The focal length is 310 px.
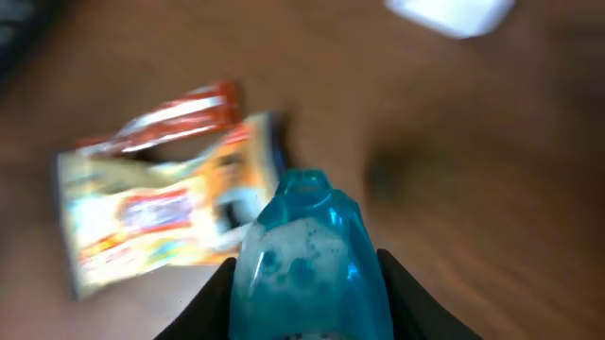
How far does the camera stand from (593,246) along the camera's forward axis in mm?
247

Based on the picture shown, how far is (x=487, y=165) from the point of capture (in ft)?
0.880

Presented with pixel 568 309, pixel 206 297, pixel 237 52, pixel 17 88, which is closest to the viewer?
pixel 206 297

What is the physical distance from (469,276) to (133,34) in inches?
16.95

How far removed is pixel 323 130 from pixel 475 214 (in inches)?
6.09

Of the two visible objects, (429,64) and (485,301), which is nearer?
(485,301)

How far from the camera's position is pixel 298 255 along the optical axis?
2.82 inches

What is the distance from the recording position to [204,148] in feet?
1.053

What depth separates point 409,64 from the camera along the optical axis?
11.45 inches

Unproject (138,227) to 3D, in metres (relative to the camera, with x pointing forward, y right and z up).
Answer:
(0.265, -0.140, -0.051)

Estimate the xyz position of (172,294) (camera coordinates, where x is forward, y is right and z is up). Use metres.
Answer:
(0.310, -0.129, -0.128)

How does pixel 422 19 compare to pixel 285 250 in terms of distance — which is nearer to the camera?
pixel 285 250

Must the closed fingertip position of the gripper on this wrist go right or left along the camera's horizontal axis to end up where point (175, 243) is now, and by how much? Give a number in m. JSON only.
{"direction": "left", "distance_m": 0.109}

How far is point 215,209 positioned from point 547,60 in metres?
0.316

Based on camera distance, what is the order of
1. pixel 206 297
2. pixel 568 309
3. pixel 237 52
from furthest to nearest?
1. pixel 237 52
2. pixel 568 309
3. pixel 206 297

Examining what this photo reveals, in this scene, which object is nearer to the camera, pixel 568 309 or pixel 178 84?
pixel 568 309

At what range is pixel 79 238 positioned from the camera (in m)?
0.267

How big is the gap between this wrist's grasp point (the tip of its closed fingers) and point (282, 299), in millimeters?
28

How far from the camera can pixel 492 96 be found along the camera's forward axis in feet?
0.898

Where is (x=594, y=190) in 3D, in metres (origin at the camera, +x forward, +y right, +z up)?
(0.251, 0.243, -0.018)

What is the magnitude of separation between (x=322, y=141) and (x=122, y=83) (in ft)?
0.793

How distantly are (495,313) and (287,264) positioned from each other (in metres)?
0.268

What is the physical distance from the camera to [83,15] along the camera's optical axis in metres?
0.370

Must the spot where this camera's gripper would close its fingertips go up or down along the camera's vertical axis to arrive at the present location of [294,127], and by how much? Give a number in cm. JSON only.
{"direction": "up", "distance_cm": 7.5}

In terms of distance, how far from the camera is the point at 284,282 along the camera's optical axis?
6.9 centimetres

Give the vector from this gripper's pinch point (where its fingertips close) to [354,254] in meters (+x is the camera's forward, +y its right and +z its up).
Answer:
(-0.019, 0.014, 0.014)

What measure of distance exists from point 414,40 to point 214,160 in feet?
0.716
